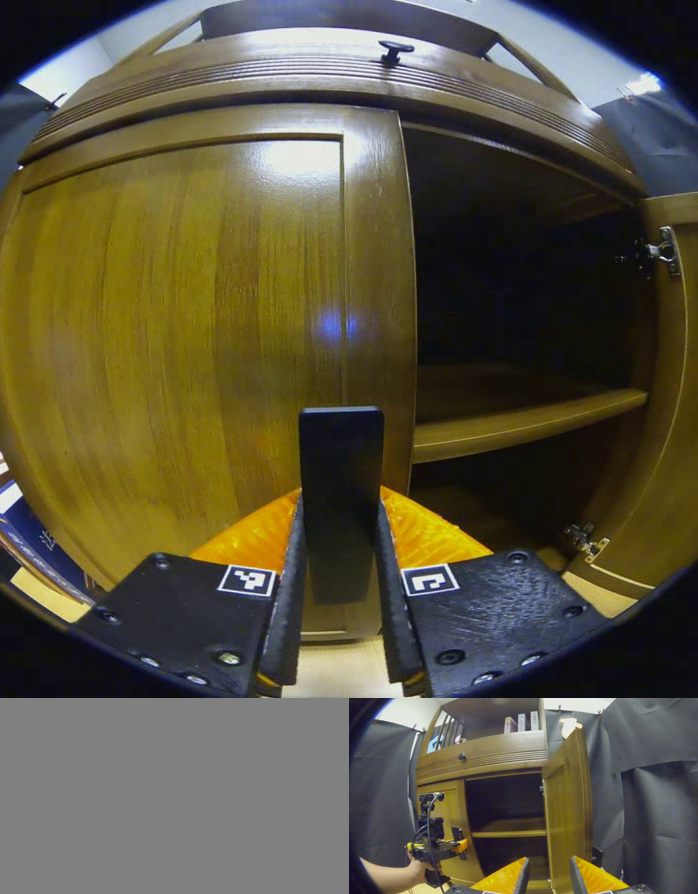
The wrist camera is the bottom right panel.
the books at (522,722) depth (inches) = 25.6
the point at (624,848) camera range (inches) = 30.0
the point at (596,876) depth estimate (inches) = 3.2
